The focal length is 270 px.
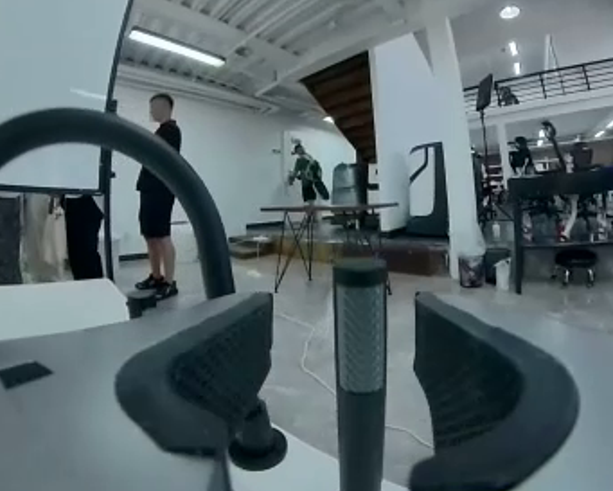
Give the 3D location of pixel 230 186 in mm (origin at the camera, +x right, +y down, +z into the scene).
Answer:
(-1336, -990, 4656)

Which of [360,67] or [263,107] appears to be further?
[263,107]

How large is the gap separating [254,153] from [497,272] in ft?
14.136

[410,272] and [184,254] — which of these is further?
[184,254]

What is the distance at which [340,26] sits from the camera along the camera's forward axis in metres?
2.536

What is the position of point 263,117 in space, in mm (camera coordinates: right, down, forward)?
(-871, -2365, 4747)

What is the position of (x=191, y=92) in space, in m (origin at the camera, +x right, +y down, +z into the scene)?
(-1.928, -2.321, 3.755)

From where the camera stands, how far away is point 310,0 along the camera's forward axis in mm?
2085

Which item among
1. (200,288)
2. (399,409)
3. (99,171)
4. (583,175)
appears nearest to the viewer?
(99,171)

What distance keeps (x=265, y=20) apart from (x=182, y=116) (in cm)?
218.8

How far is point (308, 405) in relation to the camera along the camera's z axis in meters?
1.097

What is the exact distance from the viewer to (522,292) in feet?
5.723

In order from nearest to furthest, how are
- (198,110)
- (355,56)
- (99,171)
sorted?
(99,171) → (355,56) → (198,110)

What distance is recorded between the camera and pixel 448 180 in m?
2.239

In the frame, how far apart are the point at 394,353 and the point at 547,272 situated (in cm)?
162.2

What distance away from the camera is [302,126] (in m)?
5.232

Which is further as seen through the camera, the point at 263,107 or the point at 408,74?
the point at 263,107

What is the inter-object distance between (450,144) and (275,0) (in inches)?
93.63

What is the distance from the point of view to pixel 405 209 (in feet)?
10.463

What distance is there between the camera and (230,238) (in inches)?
188.10

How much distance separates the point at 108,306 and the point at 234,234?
4.317 m

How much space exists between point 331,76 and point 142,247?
3.839 m

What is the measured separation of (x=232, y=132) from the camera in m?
4.489
